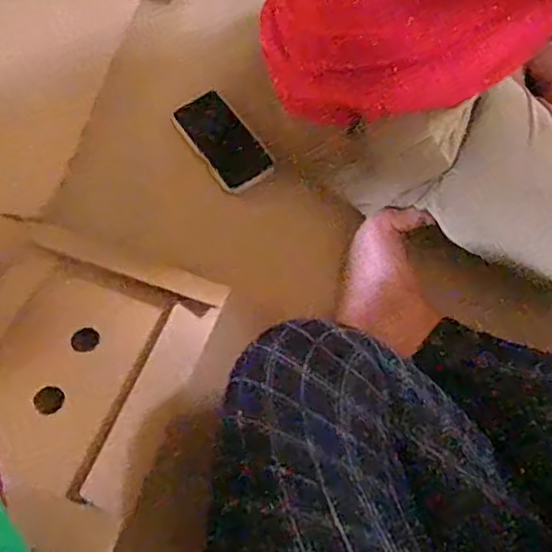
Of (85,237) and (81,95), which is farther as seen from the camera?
(81,95)

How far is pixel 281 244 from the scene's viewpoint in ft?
2.602

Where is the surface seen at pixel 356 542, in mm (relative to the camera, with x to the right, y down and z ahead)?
(64, 204, 526)

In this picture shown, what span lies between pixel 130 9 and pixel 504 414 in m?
0.796

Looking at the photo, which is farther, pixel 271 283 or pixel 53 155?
pixel 53 155

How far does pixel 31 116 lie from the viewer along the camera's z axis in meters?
0.897

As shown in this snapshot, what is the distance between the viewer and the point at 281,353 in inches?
22.99

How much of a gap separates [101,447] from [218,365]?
13.6cm

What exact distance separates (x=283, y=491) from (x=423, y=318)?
0.268 metres

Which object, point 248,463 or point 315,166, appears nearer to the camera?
point 248,463

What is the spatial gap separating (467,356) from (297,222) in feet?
0.924

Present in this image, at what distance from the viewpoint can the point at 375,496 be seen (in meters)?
0.541

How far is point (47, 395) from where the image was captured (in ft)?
2.206

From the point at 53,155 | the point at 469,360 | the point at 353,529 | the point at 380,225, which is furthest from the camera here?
the point at 53,155

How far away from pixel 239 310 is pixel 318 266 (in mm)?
111

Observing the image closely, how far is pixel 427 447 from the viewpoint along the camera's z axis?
22.73 inches

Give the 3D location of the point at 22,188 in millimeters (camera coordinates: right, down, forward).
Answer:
(-336, -119, 831)

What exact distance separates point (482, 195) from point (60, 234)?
497mm

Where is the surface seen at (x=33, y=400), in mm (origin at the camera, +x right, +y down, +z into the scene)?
(-243, 121, 668)

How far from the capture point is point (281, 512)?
21.09 inches

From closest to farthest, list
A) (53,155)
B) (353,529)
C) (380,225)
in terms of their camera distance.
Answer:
1. (353,529)
2. (380,225)
3. (53,155)

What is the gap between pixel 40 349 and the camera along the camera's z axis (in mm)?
698

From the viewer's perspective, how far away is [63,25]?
0.964 meters
